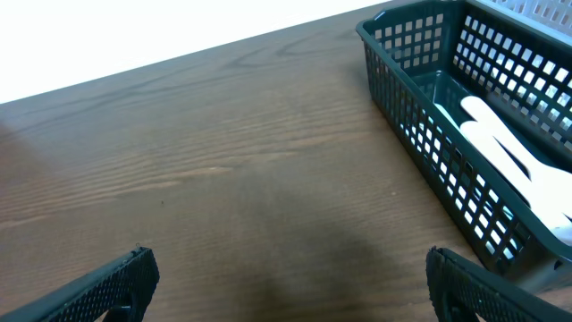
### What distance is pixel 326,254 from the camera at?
235 mm

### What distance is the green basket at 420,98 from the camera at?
216 mm

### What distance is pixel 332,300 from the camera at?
210 mm

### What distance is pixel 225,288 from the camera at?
231 mm

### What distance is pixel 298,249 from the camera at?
242 mm

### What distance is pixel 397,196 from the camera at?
259 mm

